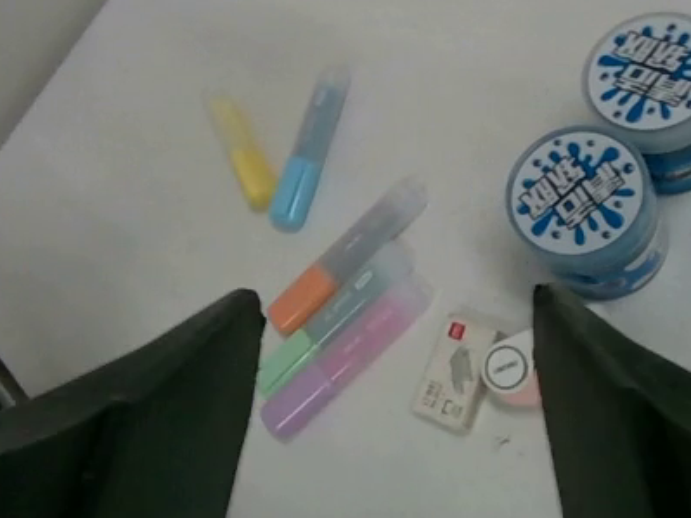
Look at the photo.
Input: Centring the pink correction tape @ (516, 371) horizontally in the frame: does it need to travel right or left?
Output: left
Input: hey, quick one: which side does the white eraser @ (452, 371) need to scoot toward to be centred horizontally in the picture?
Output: left
